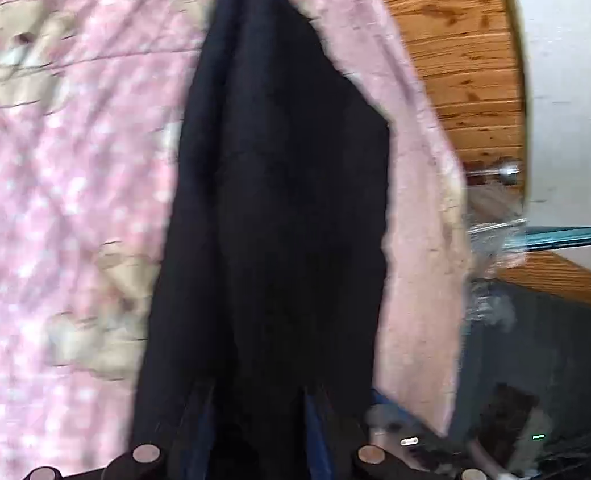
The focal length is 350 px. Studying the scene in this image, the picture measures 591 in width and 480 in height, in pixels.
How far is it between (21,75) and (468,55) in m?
0.612

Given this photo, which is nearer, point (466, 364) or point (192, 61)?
point (192, 61)

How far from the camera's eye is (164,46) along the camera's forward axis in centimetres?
16.4

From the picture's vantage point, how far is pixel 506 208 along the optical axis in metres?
0.942

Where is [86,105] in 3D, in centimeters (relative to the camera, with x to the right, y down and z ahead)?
(-9.0, -6.4, 12.8)

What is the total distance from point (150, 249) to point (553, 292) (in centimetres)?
252.8

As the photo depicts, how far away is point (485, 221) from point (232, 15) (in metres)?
1.025

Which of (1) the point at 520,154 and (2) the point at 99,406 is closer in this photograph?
(2) the point at 99,406

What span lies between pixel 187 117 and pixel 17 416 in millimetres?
164

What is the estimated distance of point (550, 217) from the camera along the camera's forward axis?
3.137 feet

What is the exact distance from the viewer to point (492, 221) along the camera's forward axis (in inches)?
39.43

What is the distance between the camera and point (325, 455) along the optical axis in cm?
7.8

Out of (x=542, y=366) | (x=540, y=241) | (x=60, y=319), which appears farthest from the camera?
(x=542, y=366)

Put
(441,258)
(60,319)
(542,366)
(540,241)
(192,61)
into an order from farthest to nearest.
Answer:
(542,366), (540,241), (441,258), (192,61), (60,319)

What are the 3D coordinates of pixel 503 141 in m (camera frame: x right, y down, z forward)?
(0.479, -0.243, 0.682)

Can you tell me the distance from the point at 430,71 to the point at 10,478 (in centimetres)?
71.5

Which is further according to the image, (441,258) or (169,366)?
(441,258)

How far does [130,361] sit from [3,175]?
101mm

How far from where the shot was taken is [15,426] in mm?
90

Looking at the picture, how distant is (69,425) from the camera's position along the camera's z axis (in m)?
0.110

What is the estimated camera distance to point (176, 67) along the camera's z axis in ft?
0.561

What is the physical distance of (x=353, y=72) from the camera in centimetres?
36.8

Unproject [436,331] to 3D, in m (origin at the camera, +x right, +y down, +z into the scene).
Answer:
(0.287, 0.173, 0.649)
